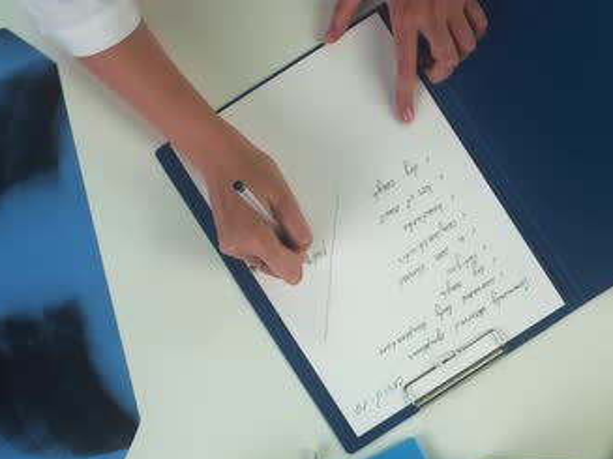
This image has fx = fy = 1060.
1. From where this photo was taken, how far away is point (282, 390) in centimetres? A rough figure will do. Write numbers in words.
Eighty-eight centimetres
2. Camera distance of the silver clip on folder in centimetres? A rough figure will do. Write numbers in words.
Eighty-eight centimetres
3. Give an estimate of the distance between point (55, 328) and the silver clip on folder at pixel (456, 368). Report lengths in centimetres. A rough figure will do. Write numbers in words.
Thirty-three centimetres
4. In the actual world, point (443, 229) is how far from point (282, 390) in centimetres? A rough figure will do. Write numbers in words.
Nineteen centimetres
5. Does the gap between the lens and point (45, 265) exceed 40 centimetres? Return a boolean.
True
